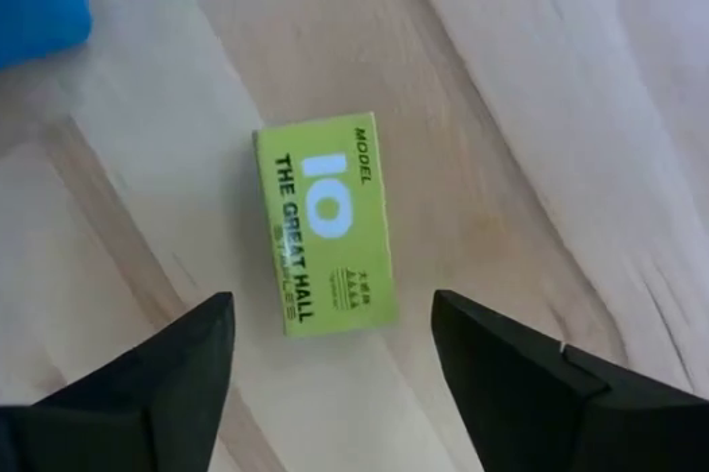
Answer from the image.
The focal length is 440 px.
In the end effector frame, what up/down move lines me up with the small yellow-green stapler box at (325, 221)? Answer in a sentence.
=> You need 2.2cm up.
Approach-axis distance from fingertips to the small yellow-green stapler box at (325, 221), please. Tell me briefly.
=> 0.5cm forward.
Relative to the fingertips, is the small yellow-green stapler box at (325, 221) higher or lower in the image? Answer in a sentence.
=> In the image, the small yellow-green stapler box at (325, 221) appears higher than the fingertips.
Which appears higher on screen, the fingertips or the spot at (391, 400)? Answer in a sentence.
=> The fingertips are higher in the photo.
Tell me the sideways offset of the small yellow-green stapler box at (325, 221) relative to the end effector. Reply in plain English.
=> Roughly 0.5cm to the left for the small yellow-green stapler box at (325, 221).
